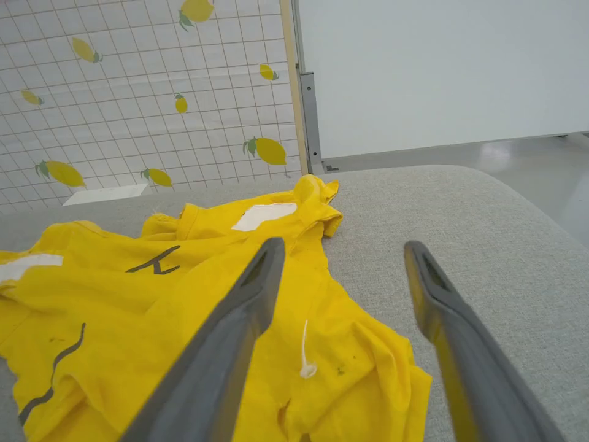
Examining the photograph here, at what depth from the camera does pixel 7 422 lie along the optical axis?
0.633 feet

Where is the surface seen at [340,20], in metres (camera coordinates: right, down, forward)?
(0.130, -0.569, 0.835)

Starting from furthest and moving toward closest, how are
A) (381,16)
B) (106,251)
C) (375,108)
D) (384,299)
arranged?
1. (375,108)
2. (381,16)
3. (106,251)
4. (384,299)

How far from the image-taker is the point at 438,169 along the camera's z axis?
421mm

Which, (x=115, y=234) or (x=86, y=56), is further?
(x=86, y=56)

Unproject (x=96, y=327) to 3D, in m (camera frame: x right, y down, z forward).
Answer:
(-0.129, 0.070, 0.211)

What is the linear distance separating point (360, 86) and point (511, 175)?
610 mm

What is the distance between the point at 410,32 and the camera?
0.848m

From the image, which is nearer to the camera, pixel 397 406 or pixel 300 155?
pixel 397 406

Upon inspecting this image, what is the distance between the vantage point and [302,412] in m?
0.141

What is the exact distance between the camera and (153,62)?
0.740 m

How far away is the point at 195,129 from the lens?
835mm

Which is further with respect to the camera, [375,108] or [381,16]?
[375,108]

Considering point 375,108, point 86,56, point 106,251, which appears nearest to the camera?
point 106,251

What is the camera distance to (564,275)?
0.784 feet

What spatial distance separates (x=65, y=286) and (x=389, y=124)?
3.260 feet

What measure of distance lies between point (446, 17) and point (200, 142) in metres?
0.796

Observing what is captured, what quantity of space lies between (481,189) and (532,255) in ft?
0.415

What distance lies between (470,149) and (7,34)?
1.422 metres

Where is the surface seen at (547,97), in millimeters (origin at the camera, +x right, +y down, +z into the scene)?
(900, -444, 954)

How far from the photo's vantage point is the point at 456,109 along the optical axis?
38.63 inches

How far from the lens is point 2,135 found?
0.837 meters

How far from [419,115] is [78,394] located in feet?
3.571
